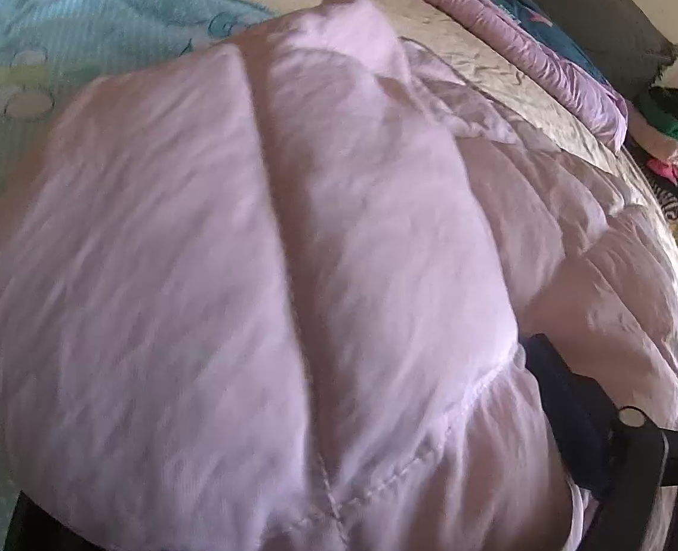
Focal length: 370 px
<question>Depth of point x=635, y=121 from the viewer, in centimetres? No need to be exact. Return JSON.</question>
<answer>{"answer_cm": 118}</answer>
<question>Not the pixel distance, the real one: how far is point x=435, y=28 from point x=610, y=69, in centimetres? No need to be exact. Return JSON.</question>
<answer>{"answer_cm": 135}</answer>
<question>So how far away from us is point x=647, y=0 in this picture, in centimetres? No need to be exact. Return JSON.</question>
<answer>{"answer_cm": 98}</answer>
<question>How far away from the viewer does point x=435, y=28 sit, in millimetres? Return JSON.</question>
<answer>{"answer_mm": 595}</answer>
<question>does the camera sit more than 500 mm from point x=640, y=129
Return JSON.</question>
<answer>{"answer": true}</answer>
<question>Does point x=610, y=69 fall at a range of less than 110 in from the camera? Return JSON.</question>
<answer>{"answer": true}</answer>
